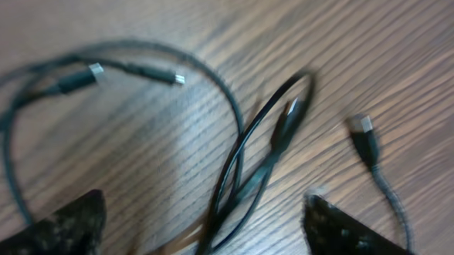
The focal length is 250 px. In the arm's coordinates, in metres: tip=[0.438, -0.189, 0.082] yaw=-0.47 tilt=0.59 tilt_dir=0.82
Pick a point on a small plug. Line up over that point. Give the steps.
Small plug: at (358, 122)
Where the gripper would land: (184, 176)
Offset right in the picture: about 0.146 m
Offset up in the picture: about 0.041 m
Picture right, in the arm's axes = (cos(yaw), sin(yaw)) = (cos(-0.47), sin(-0.47)) = (0.892, -0.453)
Picture up, in the arm's axes = (-sin(yaw), cos(yaw)) = (0.453, 0.892)
Move = offset right * picture right + offset up * picture up = 0.146 * (0.892, -0.453) + 0.041 * (0.453, 0.892) = (0.149, -0.030) m
Target = tip + move = (0.438, -0.189) + (0.149, -0.030) = (0.587, -0.219) m
Distance to move = sqrt(0.149^2 + (-0.030)^2) = 0.152 m
Lined up to begin with (within 0.02 m)? 0.152 >= 0.02, so no
